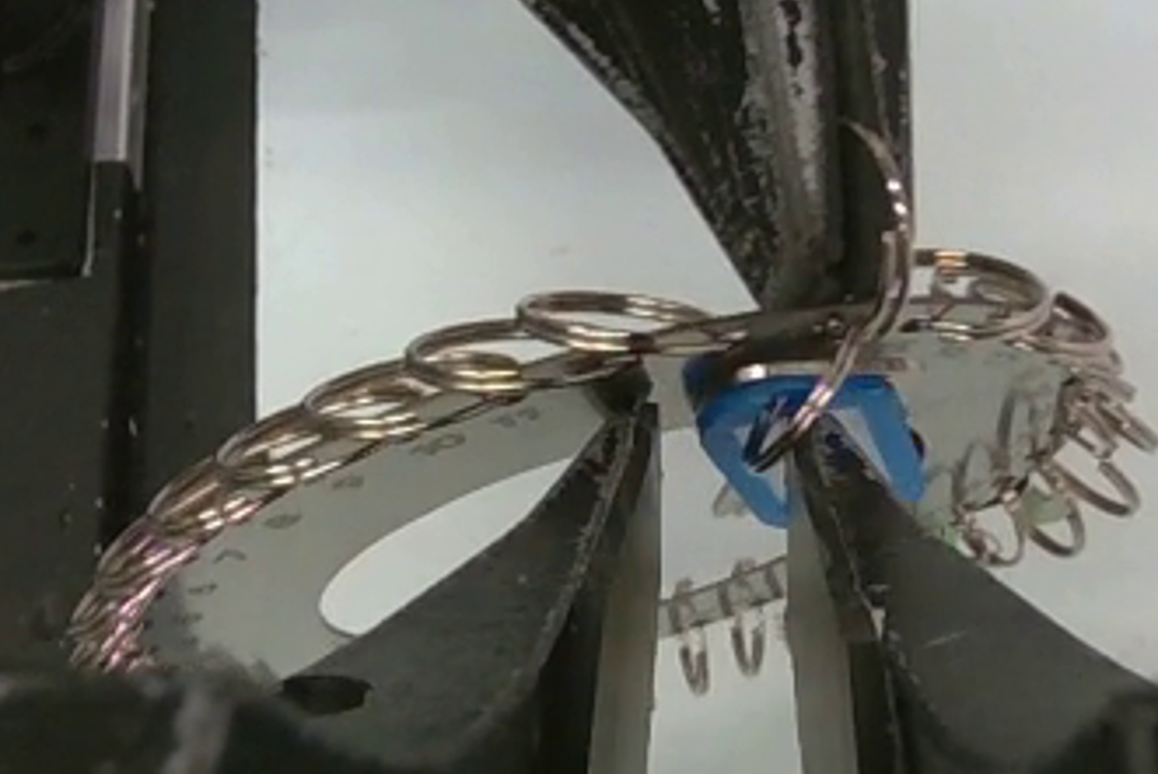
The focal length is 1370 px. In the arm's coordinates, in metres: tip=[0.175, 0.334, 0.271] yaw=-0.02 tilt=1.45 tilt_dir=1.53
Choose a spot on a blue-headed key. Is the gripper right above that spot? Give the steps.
Blue-headed key: at (774, 432)
Where the gripper would land: (721, 439)
Error right in the image ≈ 0.004 m
Error up in the image ≈ -0.003 m
Image right, in the arm's axes = (cos(yaw), sin(yaw)) = (cos(-0.02), sin(-0.02)) = (1.000, -0.020)
Image up, in the arm's axes = (-sin(yaw), cos(yaw)) = (0.020, 1.000)
Move = error right × image right + error up × image up = 0.004 × (1.000, -0.020) + (-0.003) × (0.020, 1.000) = (0.004, -0.003) m
Target = tip + move = (0.175, 0.334) + (0.004, -0.003) = (0.179, 0.331) m
Distance to move = √(0.004² + (-0.003)²) = 0.005 m
Lined up (within 0.02 m)? 0.005 < 0.02, so yes
